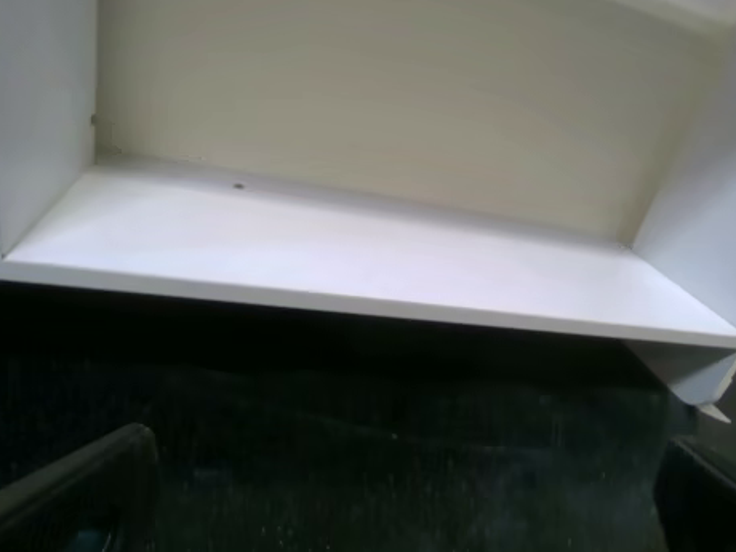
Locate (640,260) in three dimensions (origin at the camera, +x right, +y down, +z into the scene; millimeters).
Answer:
(295, -17, 543)

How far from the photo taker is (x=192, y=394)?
34.9 centimetres

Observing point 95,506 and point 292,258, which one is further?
point 292,258

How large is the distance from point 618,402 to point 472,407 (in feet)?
0.483

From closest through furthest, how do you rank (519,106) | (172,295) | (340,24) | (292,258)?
(172,295) < (292,258) < (340,24) < (519,106)

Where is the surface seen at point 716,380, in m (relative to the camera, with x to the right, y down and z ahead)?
(0.310, 0.093, 0.442)

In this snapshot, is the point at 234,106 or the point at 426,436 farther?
the point at 234,106

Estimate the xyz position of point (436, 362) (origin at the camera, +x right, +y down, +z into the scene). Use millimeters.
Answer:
(58, 73, 439)

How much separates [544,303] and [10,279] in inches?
12.81

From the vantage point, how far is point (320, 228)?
0.409 m

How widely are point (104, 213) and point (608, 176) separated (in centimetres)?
47.5

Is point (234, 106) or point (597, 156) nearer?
point (234, 106)

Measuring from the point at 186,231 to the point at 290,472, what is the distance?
166 millimetres

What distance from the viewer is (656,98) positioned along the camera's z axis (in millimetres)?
511

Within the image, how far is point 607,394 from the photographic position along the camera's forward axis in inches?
17.77

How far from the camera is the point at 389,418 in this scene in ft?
1.202

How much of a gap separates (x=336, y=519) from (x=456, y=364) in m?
0.192

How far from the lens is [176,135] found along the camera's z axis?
46.3 centimetres

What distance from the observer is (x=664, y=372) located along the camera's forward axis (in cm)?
48.6

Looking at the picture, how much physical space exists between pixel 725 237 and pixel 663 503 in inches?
18.27

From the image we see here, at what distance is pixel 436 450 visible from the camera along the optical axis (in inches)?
13.63

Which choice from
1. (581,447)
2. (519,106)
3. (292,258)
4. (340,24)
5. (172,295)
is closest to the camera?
(172,295)

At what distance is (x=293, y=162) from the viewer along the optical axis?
489 mm
